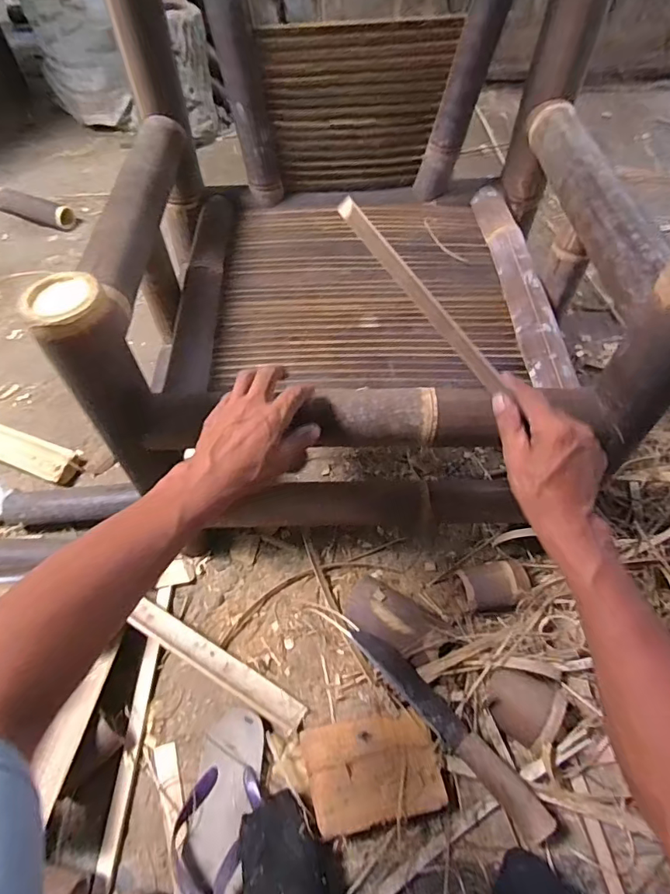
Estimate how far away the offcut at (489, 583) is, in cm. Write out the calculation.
Endpoints: (462, 585), (531, 585)
Actual span: about 10.5 cm
Apparent span = 531 - 462 = 69 px
Focal length: about 490 px
Depth = focal length * actual span / apparent span = 490 * 10.5 / 69 = 74.6 cm
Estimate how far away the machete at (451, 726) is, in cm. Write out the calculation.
Endpoints: (359, 629), (544, 843)
Actual span: about 36.6 cm
Apparent span = sqrt((544 - 359)^2 + (843 - 629)^2) = 283 px
Depth = focal length * actual span / apparent span = 490 * 36.6 / 283 = 63.4 cm
